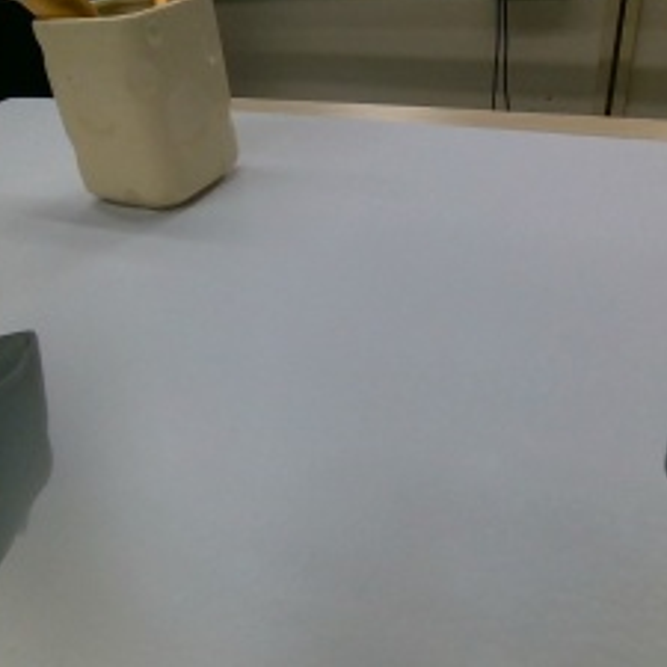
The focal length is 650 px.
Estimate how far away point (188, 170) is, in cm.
37.2
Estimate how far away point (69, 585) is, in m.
0.177
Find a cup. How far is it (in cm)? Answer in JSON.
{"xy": [134, 63], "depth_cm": 32.7}
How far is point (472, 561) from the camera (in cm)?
16.7
